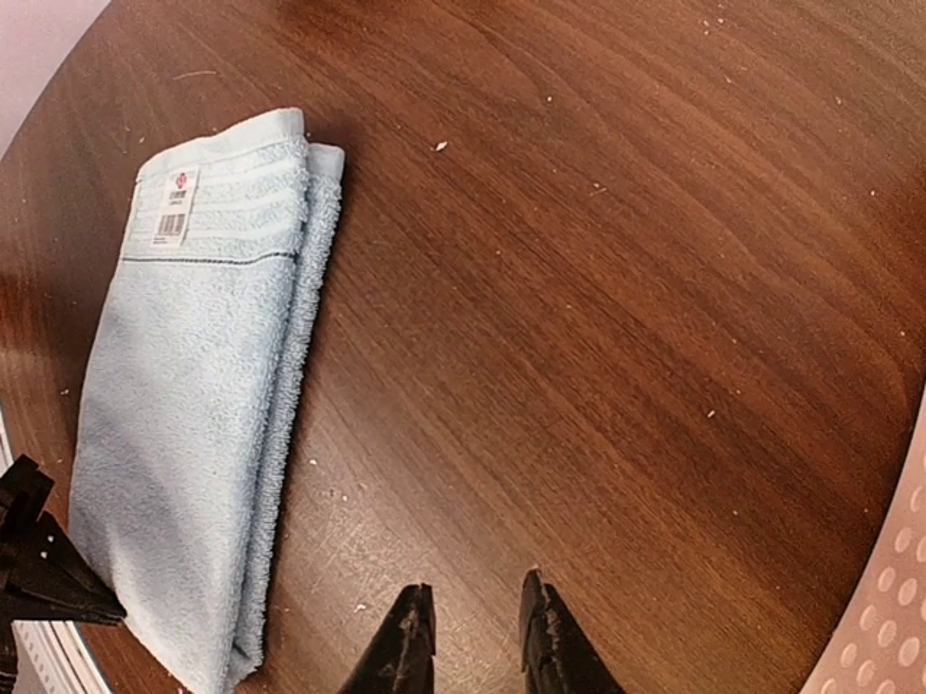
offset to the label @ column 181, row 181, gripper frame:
left by 0.17m, up by 0.08m and forward by 0.19m
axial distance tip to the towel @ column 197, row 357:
0.14m
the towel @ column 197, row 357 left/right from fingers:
left by 0.14m
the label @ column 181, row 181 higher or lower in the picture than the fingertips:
higher
